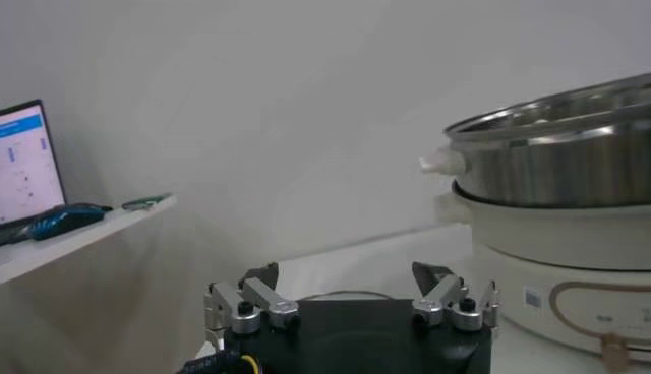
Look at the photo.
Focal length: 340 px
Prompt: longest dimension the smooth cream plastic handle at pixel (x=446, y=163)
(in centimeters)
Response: Somewhere around 4.9 centimetres.

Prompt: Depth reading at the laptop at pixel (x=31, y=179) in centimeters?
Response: The laptop at pixel (x=31, y=179) sits about 70.6 centimetres away.

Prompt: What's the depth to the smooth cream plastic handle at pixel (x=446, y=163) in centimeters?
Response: The depth is 36.8 centimetres.

